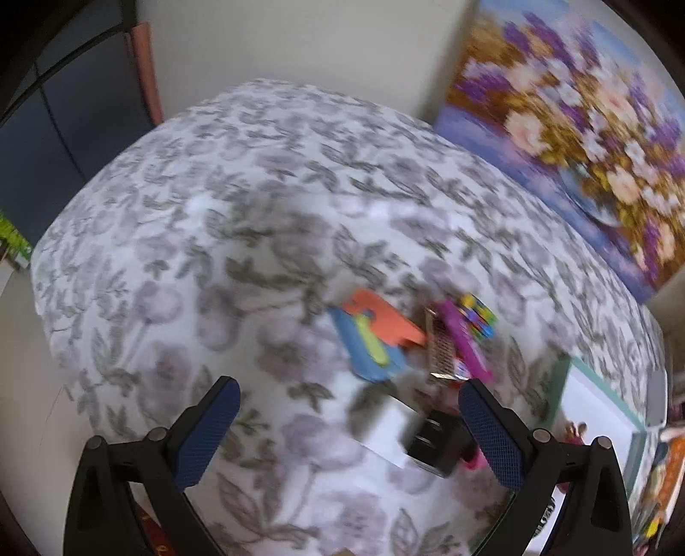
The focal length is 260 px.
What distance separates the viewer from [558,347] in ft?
0.76

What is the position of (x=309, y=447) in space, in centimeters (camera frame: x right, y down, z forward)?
(-2.8, 11.1, 17.7)

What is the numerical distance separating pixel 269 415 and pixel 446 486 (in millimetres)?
158

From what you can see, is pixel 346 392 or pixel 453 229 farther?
pixel 453 229

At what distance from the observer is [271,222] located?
0.26 metres

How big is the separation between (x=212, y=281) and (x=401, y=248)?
18.9cm

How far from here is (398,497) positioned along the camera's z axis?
6.43 inches

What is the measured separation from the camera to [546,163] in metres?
0.30

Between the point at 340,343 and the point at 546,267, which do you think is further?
the point at 546,267

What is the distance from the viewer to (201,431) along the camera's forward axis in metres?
0.07

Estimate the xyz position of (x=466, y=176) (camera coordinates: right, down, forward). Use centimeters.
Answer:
(17.8, -18.6, 33.4)

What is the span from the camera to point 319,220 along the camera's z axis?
26.5cm

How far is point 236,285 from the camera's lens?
226 millimetres

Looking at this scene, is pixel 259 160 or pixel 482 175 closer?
pixel 259 160

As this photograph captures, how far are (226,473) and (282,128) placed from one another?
0.45 metres

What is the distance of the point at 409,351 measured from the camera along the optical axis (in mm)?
211

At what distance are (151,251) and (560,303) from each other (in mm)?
498
